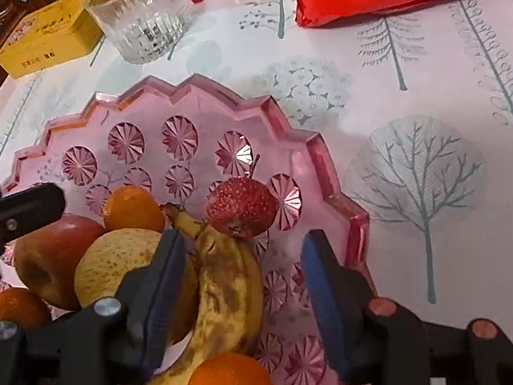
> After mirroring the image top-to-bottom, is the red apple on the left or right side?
Left
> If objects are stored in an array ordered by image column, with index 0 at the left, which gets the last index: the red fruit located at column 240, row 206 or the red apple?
The red fruit
